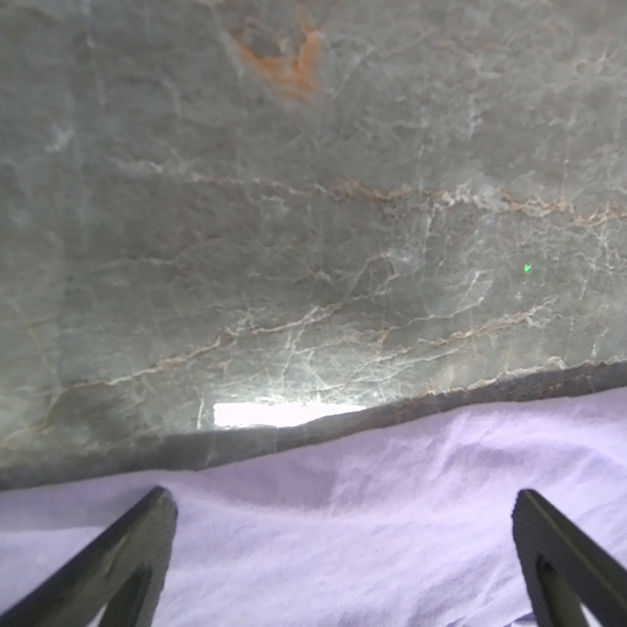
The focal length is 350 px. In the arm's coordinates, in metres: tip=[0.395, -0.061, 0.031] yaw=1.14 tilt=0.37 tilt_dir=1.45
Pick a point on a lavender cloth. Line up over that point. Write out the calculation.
Lavender cloth: at (360, 530)
Where the gripper would land: (316, 454)
Gap right in the image ≈ 0.016 m
Gap up in the image ≈ -0.038 m
Image right, in the arm's axes = (cos(yaw), sin(yaw)) = (cos(1.14), sin(1.14)) = (0.418, 0.909)
Image up, in the arm's axes = (-sin(yaw), cos(yaw)) = (-0.909, 0.418)
Move = gap right * image right + gap up * image up = 0.016 * (0.418, 0.909) + (-0.038) * (-0.909, 0.418) = (0.041, -0.001) m
Goal = tip + move = (0.395, -0.061) + (0.041, -0.001) = (0.436, -0.062) m
Distance to move = sqrt(0.041^2 + (-0.001)^2) = 0.041 m
Already lined up (within 0.02 m)? 0.041 >= 0.02, so no
